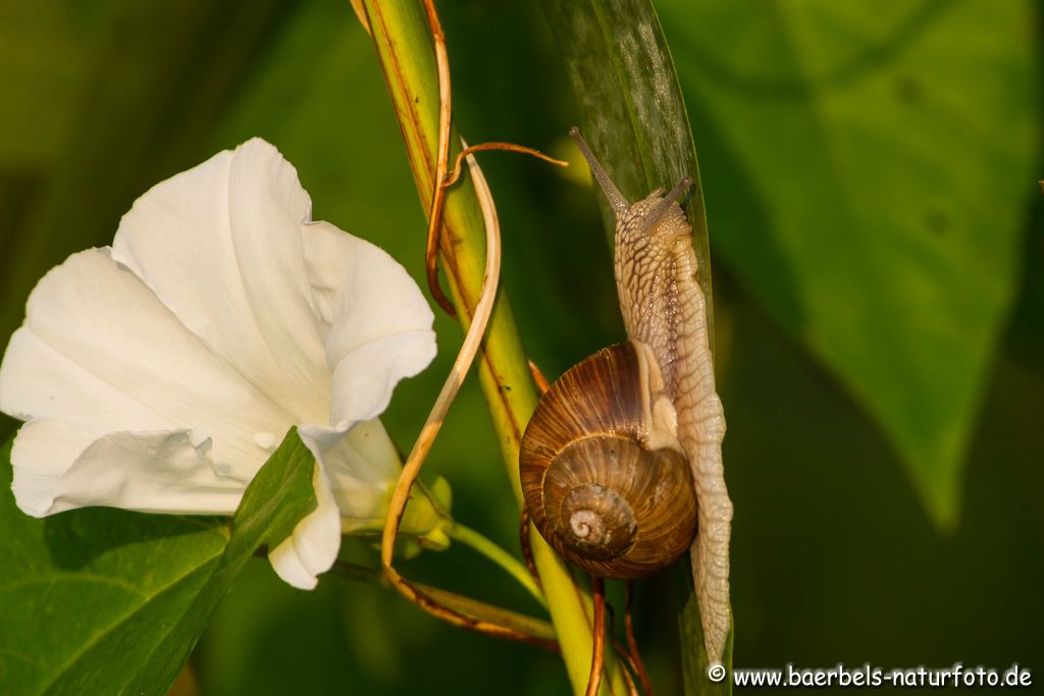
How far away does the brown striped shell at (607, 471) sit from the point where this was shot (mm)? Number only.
245
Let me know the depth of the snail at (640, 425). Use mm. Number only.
251
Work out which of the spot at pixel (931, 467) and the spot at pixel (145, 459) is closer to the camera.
spot at pixel (145, 459)
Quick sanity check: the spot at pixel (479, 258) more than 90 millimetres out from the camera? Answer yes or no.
Yes
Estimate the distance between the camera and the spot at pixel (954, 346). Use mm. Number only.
307
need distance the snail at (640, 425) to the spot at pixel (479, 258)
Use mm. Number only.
41
